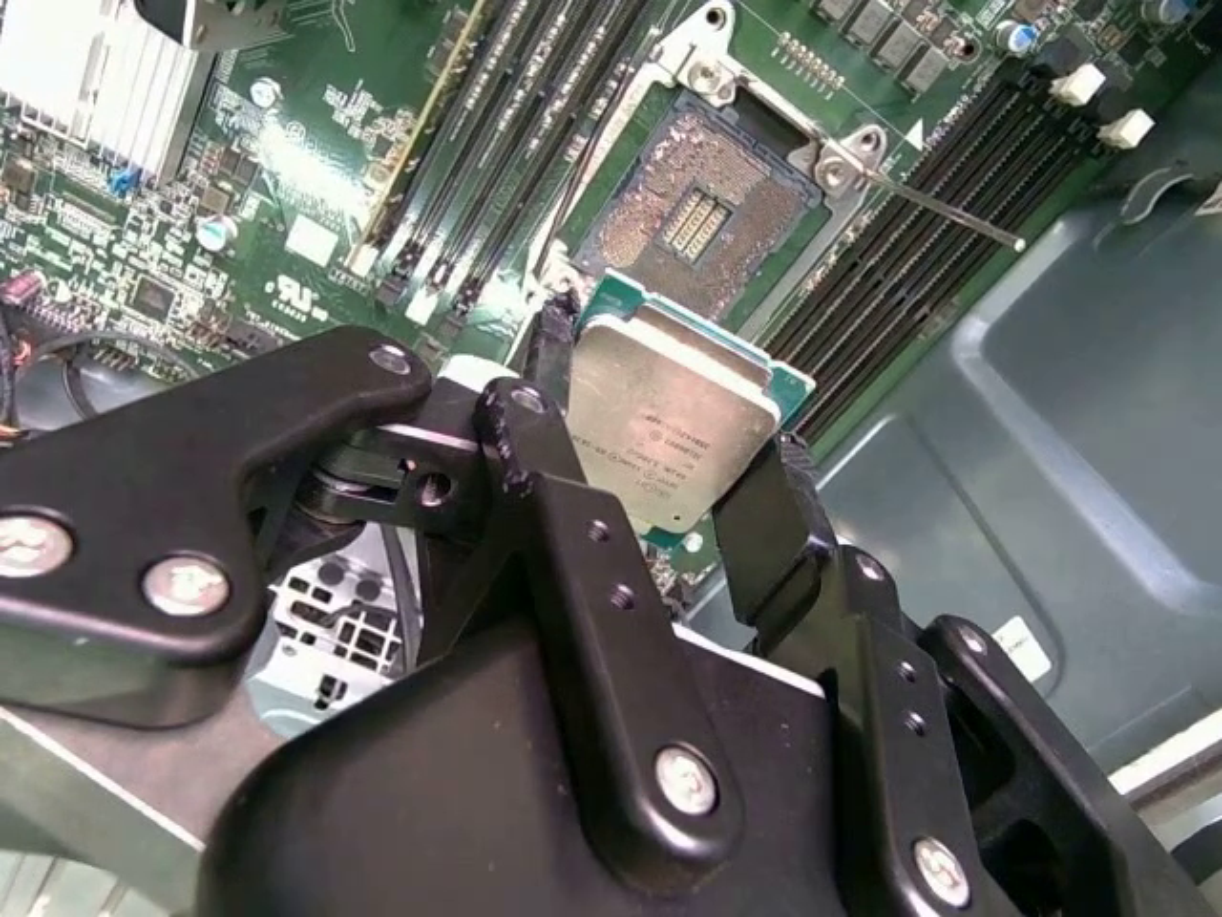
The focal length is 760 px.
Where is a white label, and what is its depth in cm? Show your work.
Location: (1016, 631)
Edge pixels: (1006, 625), (1041, 677)
Apparent span = sqrt((1041 - 1006)**2 + (677 - 625)**2) = 63 px
Physical span ~ 1.4 cm
Distance = focal length * physical span / apparent span = 760 * 1.4 / 63 = 16.9 cm
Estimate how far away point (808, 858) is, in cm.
7.2
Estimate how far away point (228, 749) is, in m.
0.062
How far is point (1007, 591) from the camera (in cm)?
18.4
